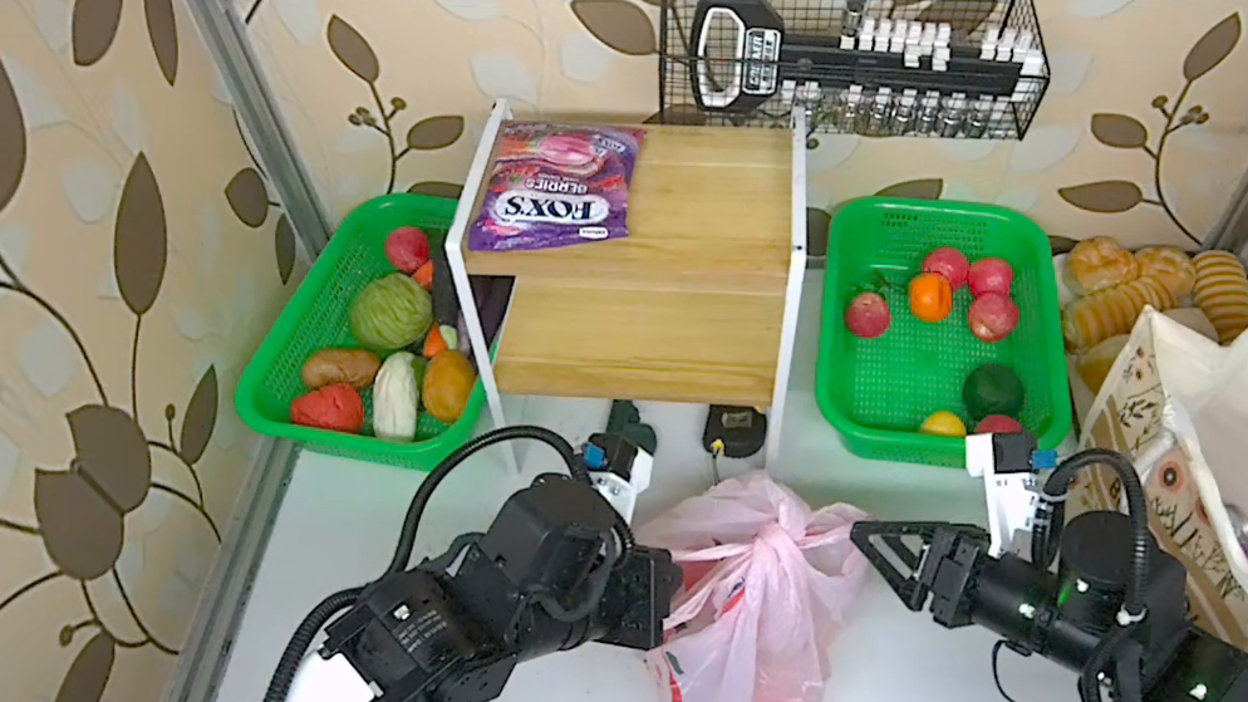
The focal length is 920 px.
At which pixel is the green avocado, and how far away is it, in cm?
(987, 391), 102.8 cm
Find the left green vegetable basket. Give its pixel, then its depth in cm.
(373, 359), 106.7 cm
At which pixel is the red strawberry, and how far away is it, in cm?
(323, 406), 99.7 cm
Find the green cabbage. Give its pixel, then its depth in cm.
(391, 310), 105.8 cm
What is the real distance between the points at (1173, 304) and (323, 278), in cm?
102.7
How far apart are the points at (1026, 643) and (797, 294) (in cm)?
31.8
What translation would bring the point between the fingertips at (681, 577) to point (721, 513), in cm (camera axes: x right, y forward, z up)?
3.2, 4.2, 4.4
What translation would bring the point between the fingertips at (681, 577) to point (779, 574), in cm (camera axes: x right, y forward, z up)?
7.5, -4.2, 1.2
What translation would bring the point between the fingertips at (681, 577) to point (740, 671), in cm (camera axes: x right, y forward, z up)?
4.6, -4.3, -6.1
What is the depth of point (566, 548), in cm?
54.6
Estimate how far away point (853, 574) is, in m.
0.749
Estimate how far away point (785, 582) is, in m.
0.699
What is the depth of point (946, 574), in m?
0.644
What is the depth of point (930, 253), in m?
1.176
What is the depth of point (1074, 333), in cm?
111.5
